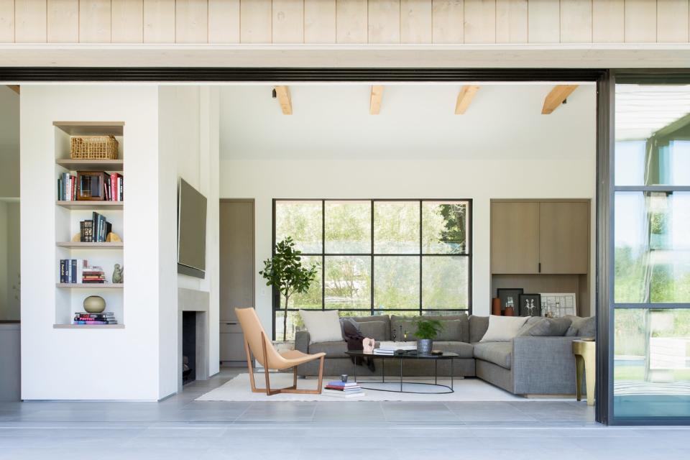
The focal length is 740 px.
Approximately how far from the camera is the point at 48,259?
253 inches

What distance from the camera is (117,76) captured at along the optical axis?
5.08 metres

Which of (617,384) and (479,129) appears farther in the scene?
(479,129)

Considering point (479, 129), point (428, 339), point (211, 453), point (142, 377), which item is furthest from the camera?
point (479, 129)

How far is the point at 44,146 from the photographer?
6.49 meters

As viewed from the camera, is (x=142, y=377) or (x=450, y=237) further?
(x=450, y=237)

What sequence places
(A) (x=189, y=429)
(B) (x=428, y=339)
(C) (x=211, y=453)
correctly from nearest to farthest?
(C) (x=211, y=453) → (A) (x=189, y=429) → (B) (x=428, y=339)

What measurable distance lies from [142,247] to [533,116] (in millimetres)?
5696

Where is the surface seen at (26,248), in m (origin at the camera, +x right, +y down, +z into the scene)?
(-2.77, 0.16, 6.45)

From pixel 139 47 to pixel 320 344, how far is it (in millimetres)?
5009

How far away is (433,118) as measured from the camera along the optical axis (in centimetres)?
984

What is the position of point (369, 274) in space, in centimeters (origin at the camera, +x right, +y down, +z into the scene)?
(36, 64, 1077)

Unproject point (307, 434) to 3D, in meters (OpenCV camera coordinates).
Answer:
(-0.25, 1.36, 4.91)

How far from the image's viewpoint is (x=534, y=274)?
10875mm

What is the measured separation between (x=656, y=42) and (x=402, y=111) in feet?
17.5

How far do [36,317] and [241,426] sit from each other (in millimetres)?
2365

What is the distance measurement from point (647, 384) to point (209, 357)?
16.5ft

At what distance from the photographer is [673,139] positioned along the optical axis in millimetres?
5156

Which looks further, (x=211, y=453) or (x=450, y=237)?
(x=450, y=237)

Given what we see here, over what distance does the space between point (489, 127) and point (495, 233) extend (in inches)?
62.1

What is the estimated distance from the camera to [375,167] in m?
10.8

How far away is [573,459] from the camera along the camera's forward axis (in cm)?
413

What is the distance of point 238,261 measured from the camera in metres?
10.6
